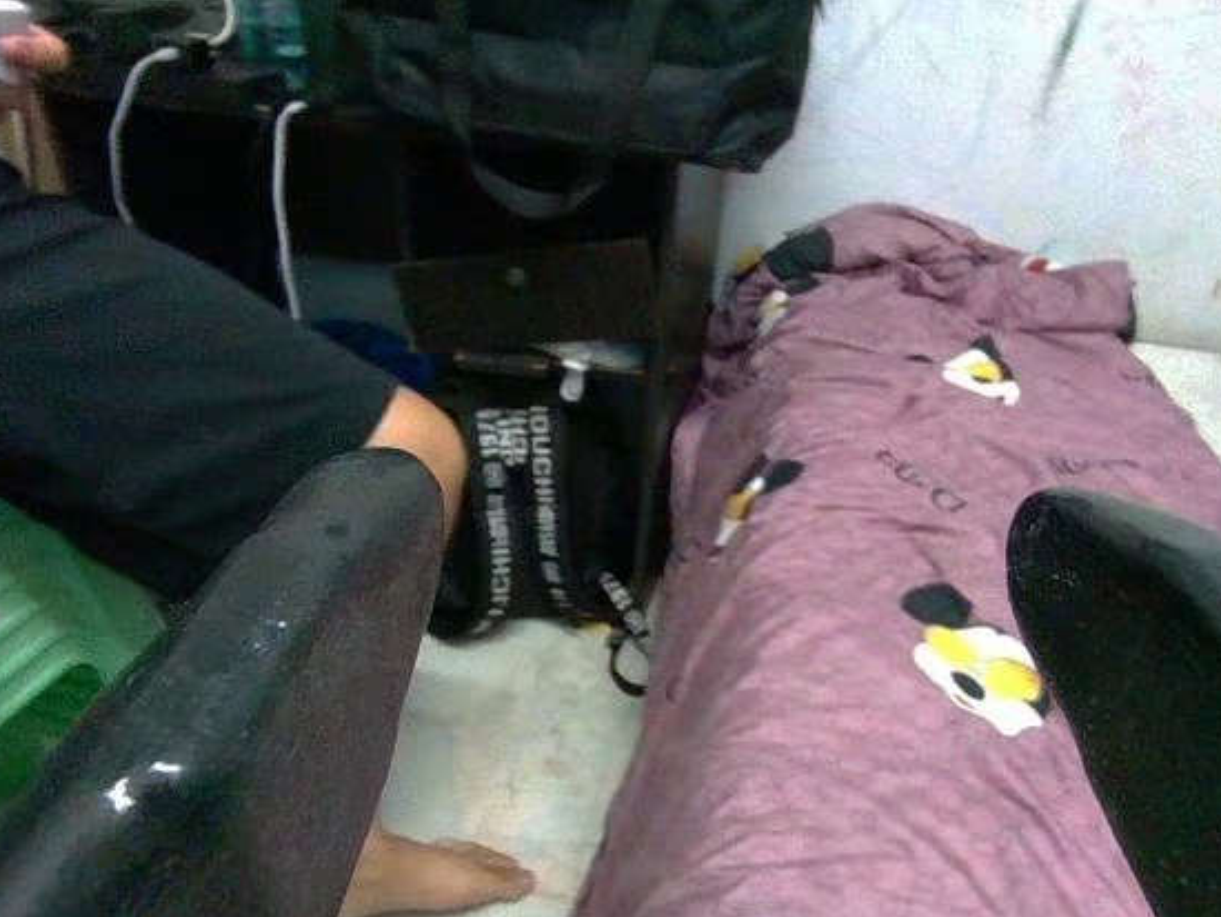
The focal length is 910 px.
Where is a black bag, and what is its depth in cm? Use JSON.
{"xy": [609, 43], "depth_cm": 78.0}
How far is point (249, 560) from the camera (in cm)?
7.2
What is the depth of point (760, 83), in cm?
81.8
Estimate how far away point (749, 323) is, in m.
1.167
